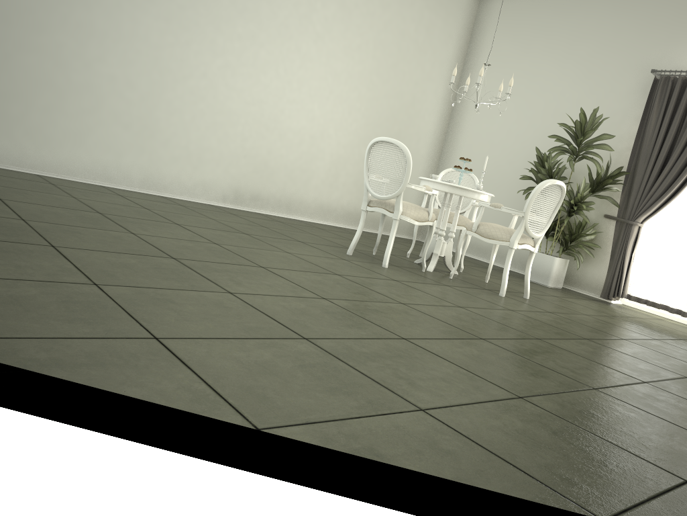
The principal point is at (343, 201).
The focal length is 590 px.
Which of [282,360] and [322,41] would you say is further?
[322,41]

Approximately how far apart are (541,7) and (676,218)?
3.41 metres

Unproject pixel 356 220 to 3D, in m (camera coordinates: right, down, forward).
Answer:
(0.18, 0.26, 8.11)

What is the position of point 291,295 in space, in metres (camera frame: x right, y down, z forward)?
(-0.26, 0.47, 3.00)

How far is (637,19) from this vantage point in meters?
7.08

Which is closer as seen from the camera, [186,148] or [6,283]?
[6,283]

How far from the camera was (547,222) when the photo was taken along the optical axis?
17.0 ft

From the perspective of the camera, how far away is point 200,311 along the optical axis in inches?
91.4

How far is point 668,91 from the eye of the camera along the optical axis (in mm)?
6448

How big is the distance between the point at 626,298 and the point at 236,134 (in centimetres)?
476

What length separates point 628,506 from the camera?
1.52 m

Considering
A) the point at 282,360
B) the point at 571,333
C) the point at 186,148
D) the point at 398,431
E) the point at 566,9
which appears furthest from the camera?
the point at 566,9

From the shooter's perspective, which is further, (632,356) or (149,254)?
(632,356)

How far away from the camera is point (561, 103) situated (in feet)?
25.1

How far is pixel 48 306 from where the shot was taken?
6.36ft

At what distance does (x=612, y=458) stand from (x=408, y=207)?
10.9 ft

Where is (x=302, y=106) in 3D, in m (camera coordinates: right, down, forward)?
(-0.50, -1.15, 7.17)

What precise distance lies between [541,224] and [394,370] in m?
3.34

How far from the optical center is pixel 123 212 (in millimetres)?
4382

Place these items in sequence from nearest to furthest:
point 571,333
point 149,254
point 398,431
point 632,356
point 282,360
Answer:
1. point 398,431
2. point 282,360
3. point 149,254
4. point 632,356
5. point 571,333

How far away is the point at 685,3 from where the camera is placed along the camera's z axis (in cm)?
671

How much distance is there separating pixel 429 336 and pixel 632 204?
4.66 meters

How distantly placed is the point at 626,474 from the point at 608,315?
162 inches
